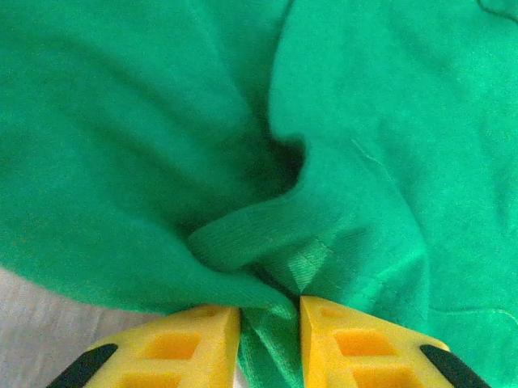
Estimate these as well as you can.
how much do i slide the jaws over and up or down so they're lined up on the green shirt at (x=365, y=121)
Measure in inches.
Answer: It needs 1.3 inches to the right and 1.9 inches up.
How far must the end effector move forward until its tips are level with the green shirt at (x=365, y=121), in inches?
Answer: Estimated 1.5 inches.
